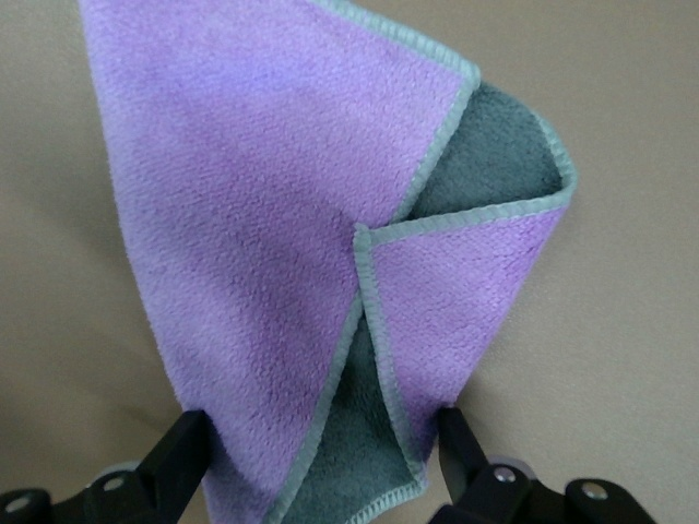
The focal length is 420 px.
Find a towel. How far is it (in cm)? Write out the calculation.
Location: (341, 204)
Edge pixels: (136, 277), (569, 195)
Apparent size = sqrt((569 - 136)^2 + (277 - 195)^2) = 441 px
True size: about 13.8 cm
Depth = focal length * true size / apparent size = 420 * 13.8 / 441 = 13.1 cm
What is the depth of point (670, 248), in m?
0.15
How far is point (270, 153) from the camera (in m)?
0.13
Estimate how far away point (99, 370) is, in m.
0.15
